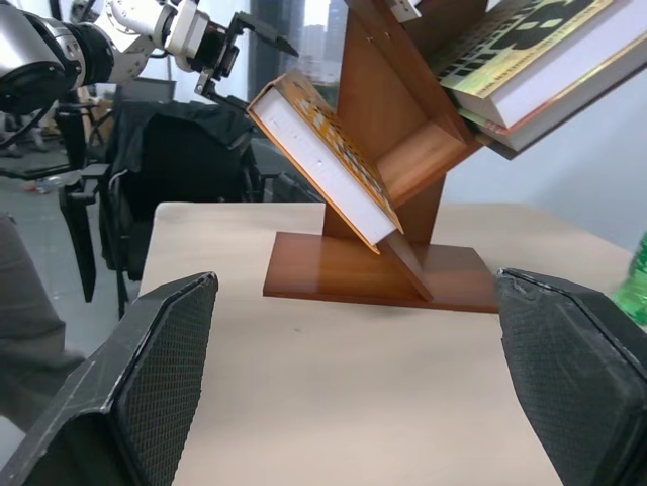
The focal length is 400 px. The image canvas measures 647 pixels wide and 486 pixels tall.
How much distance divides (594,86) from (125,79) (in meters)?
0.509

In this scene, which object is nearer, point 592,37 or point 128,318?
point 128,318

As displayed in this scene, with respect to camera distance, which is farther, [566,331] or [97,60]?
[97,60]

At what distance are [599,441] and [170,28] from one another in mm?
543

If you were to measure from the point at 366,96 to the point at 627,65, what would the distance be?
1.010 feet

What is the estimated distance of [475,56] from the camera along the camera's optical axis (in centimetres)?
36.4

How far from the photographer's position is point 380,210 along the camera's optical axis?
35.4cm

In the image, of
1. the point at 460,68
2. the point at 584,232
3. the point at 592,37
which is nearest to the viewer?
the point at 592,37

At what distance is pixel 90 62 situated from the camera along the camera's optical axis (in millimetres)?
427

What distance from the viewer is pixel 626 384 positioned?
58 mm

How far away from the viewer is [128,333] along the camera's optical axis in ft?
0.226

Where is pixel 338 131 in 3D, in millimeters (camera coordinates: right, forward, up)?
(23, 444, 121)

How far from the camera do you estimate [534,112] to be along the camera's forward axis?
0.947 ft

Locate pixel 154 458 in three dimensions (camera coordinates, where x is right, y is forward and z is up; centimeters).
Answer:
(-2.7, 6.5, -3.6)

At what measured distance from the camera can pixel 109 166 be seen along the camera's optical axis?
1272mm

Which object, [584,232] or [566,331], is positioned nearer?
[566,331]

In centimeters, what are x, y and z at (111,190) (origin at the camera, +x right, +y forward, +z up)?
(-65.3, 125.3, 15.4)

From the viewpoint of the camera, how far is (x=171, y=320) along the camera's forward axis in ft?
0.244

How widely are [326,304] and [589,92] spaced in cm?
31.5

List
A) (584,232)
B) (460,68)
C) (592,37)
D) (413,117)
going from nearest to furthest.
1. (592,37)
2. (460,68)
3. (413,117)
4. (584,232)

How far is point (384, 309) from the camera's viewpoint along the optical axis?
459 mm

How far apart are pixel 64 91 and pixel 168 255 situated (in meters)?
0.234

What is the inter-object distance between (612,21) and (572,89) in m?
0.044
